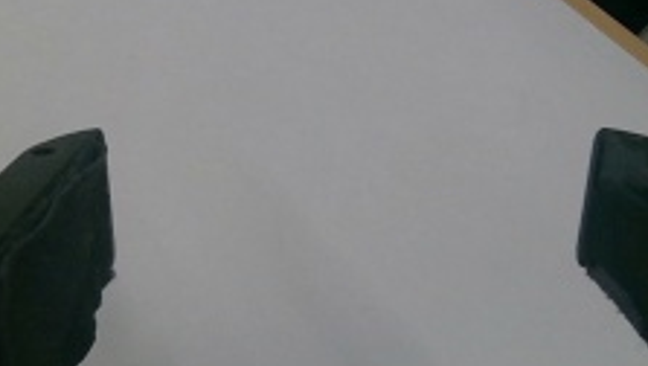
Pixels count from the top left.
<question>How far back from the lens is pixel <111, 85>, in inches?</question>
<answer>Looking through the camera, pixel <111, 85> is about 8.0 inches away.</answer>
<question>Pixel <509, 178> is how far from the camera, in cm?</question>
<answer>The camera sees pixel <509, 178> at a depth of 26.3 centimeters.</answer>
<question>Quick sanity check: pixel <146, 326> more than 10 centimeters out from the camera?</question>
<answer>yes</answer>
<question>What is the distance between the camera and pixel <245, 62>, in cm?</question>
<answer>In camera coordinates, pixel <245, 62> has a depth of 24.1 centimeters.</answer>
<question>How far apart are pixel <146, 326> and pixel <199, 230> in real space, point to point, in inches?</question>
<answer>The distance from pixel <146, 326> to pixel <199, 230> is 1.3 inches.</answer>
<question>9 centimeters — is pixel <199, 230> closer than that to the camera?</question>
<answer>no</answer>
